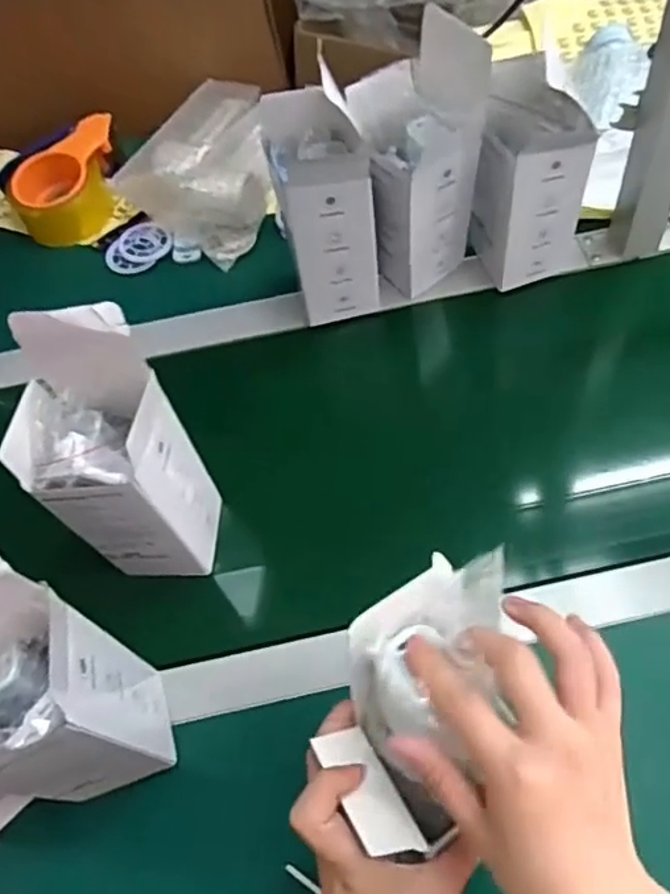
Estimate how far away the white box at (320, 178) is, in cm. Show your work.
Endpoints: (322, 61), (380, 306)
True size ≈ 22.0 cm
Size in the image = √((380 − 322)² + (306 − 61)²) = 252 px
Focal length ≈ 740 px
Distance = focal length × true size / size in the image = 740 × 22.0 / 252 = 64.6 cm
